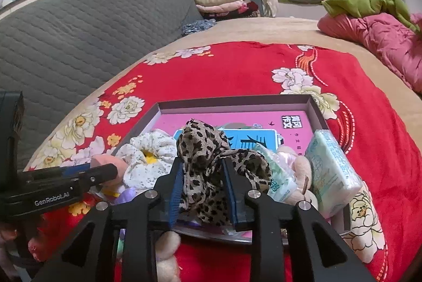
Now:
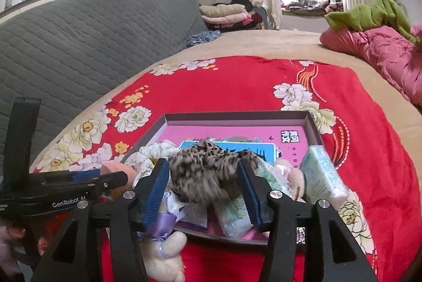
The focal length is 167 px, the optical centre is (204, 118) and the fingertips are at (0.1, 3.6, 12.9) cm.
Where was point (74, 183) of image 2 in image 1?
[60, 179]
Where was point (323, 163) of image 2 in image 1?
[332, 149]
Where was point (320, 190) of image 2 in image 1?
[330, 180]
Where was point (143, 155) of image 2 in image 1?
[133, 147]
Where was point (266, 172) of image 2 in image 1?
[270, 161]
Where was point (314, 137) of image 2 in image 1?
[318, 121]
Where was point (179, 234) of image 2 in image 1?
[171, 233]
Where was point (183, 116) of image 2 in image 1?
[177, 104]
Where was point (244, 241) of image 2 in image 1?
[242, 241]
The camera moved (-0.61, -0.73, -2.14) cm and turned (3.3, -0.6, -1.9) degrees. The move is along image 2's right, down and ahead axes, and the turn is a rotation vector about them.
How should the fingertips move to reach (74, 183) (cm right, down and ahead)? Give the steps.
In image 1: (60, 179)
Lens distortion: too large to triangulate
Estimated depth: about 11.1 cm
Right of the camera: about -12.1 cm
Down from the camera: about 6.0 cm
Offset = (right, down, depth) - fingertips = (-12.1, 6.0, 11.1) - (0.1, 3.6, 12.9) = (-12.2, 2.4, -1.8) cm
Between the fingers? no
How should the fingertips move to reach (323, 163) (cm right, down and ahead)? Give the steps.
In image 1: (332, 149)
Lens distortion: too large to triangulate
Estimated depth: about 13.7 cm
Right of the camera: about 12.4 cm
Down from the camera: about 4.6 cm
Offset = (right, down, depth) - fingertips = (12.4, 4.6, 13.7) - (0.1, 3.6, 12.9) = (12.3, 1.0, 0.8) cm
Between the fingers? no
